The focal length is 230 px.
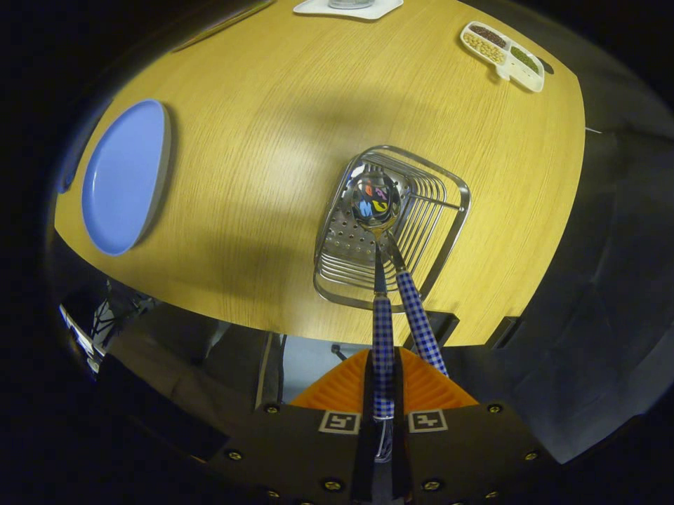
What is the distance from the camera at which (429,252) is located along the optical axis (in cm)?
24.7

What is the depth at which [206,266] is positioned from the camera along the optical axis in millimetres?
231

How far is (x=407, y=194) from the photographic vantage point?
218 mm

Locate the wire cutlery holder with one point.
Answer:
(448, 210)

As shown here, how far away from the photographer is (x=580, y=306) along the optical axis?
266 mm

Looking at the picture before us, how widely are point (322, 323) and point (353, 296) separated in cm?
5.8

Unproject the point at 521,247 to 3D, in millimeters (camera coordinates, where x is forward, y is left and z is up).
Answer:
(249, -258, 12)

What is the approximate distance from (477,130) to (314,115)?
0.583 ft

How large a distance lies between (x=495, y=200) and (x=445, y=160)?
0.09 meters

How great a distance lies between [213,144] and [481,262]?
0.35 meters

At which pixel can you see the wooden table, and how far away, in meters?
[269, 104], 0.173 meters

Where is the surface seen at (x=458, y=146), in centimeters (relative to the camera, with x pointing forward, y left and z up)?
(19.9, -12.3, 13.5)

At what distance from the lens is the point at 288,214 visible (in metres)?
0.22

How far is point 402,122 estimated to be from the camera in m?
0.19

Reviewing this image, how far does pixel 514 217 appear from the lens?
0.23 metres

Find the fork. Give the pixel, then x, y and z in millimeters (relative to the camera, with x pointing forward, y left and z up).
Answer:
[416,315], at (130, -48, -44)

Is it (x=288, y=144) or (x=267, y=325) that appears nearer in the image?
(x=288, y=144)

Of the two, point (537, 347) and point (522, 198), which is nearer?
point (522, 198)

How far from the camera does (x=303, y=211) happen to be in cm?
21.9
